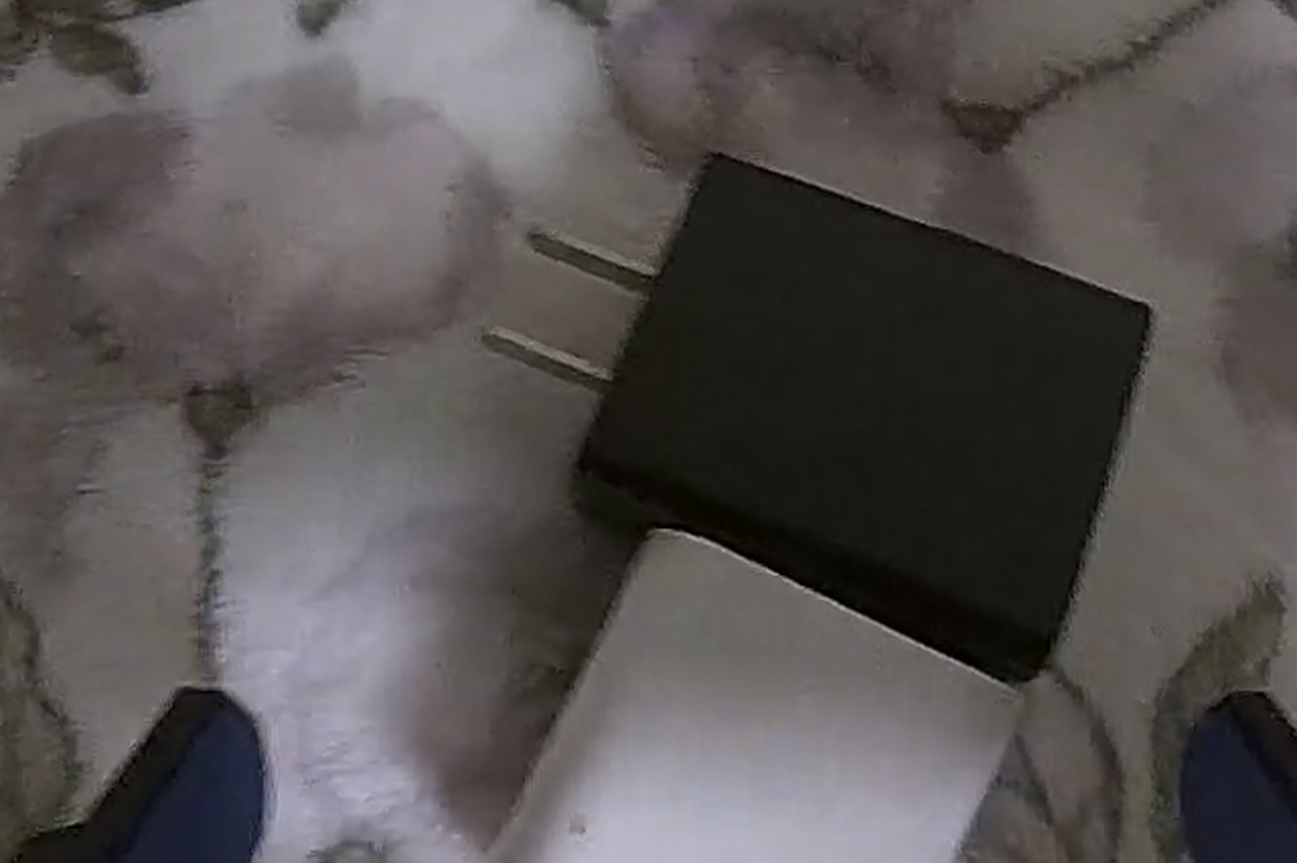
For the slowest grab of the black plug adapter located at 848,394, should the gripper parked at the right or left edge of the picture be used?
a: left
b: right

a

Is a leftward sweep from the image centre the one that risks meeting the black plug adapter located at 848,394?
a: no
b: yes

a

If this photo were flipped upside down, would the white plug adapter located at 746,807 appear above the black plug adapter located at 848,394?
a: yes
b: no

a

